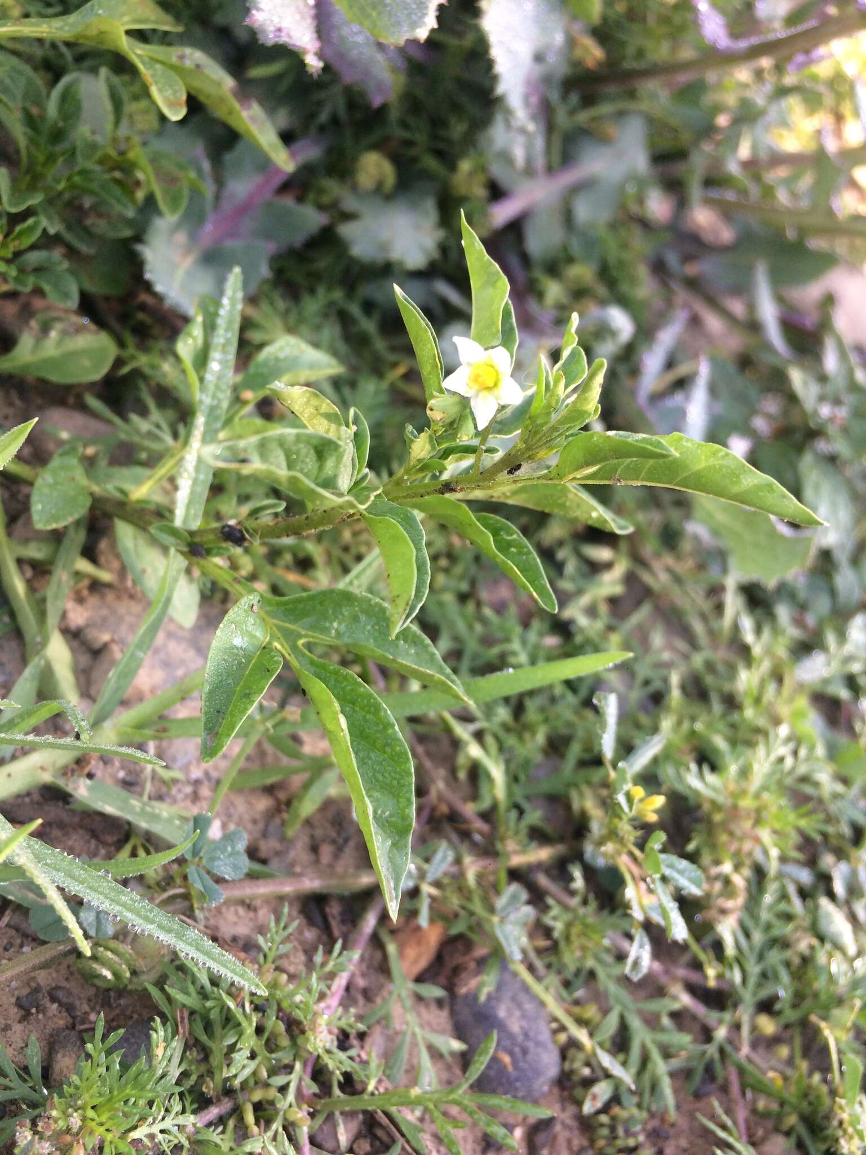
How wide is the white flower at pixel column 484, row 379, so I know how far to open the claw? 1.2 centimeters
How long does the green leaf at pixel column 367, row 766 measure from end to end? 4.8 centimeters
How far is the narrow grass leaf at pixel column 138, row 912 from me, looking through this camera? 19.6 centimeters
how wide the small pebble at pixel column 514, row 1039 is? 1.7 centimeters
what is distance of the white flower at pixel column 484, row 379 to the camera 19.4 centimeters
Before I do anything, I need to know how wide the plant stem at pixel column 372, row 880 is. 0.3 centimeters
